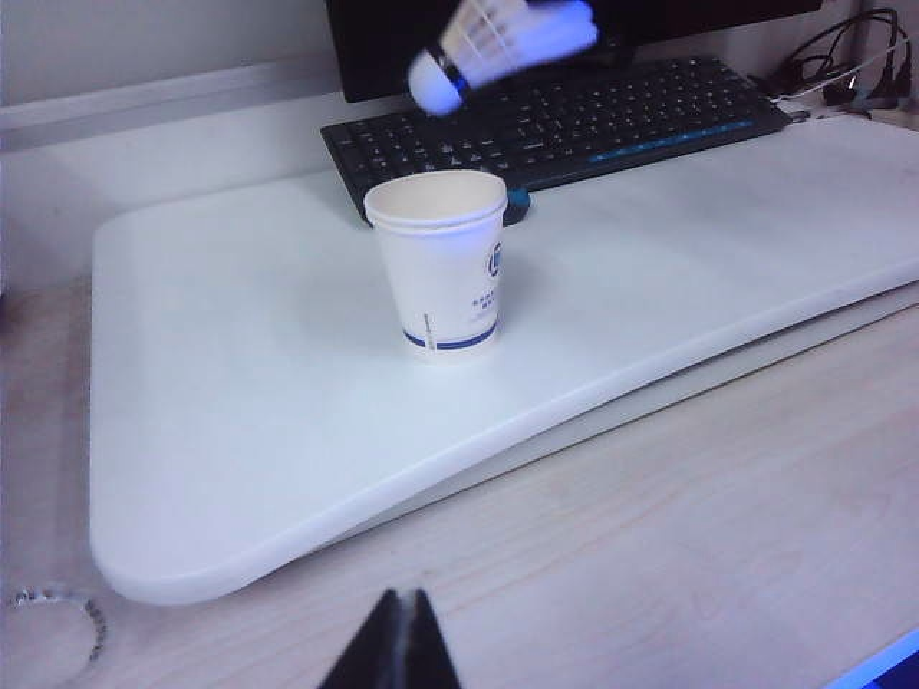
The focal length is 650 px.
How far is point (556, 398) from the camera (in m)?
0.339
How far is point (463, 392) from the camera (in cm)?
34.8
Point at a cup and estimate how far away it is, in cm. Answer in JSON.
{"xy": [438, 263], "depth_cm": 32.3}
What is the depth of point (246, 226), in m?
0.567
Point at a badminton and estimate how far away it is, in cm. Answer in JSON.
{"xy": [496, 43], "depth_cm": 30.8}
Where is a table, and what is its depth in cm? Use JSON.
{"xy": [259, 388], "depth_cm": 36.4}
